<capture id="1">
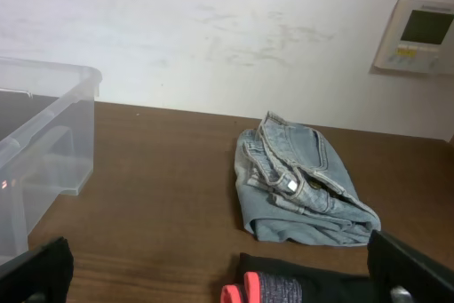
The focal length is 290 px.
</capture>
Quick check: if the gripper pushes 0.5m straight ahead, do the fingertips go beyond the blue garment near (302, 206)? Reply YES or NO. YES
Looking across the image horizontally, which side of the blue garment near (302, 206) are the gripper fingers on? left
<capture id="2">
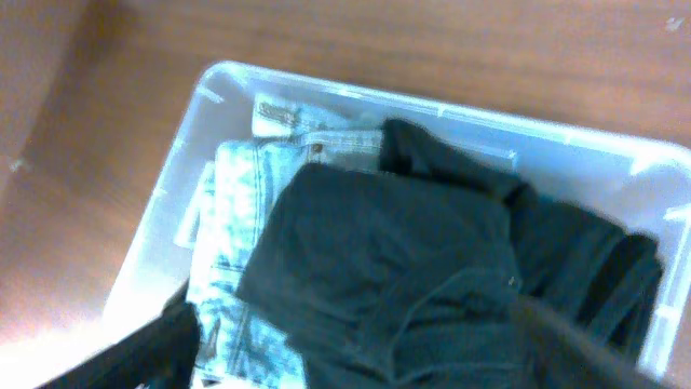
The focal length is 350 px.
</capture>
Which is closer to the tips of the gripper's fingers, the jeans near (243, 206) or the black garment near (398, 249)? the black garment
